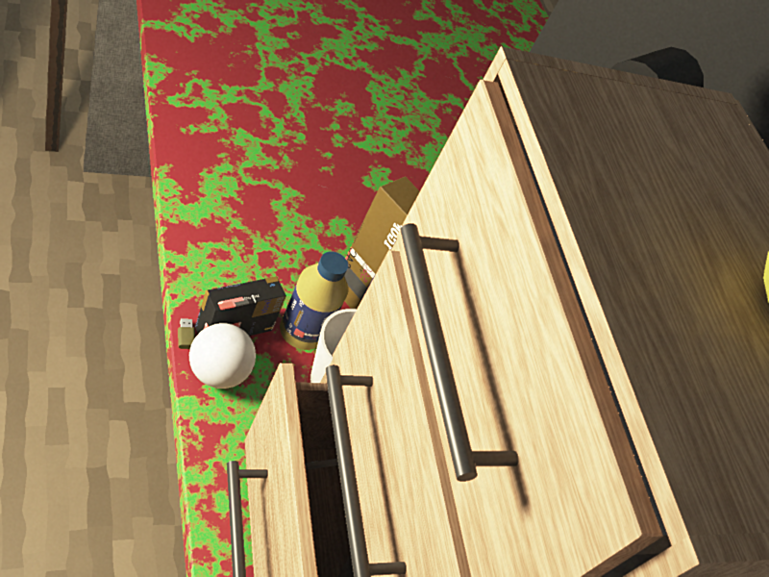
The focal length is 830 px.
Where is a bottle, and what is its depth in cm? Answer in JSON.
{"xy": [314, 301], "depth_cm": 86.6}
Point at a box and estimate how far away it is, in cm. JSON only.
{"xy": [243, 306], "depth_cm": 85.9}
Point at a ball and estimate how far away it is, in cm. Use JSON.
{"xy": [222, 356], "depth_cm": 81.9}
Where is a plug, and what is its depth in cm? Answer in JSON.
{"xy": [186, 334], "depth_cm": 88.2}
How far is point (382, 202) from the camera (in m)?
0.879
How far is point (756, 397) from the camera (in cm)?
38.6
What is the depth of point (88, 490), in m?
1.707
